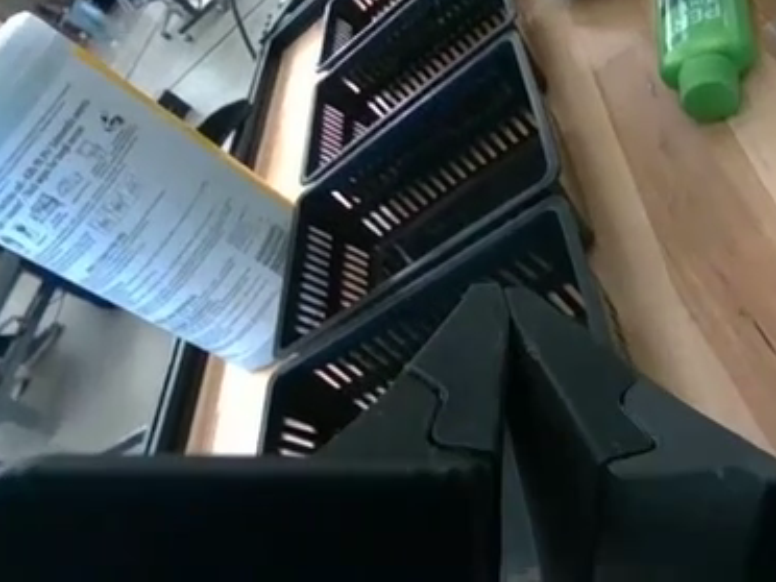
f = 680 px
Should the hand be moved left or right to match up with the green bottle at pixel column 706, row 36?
right

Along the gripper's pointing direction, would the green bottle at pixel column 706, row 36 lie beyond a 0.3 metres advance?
no

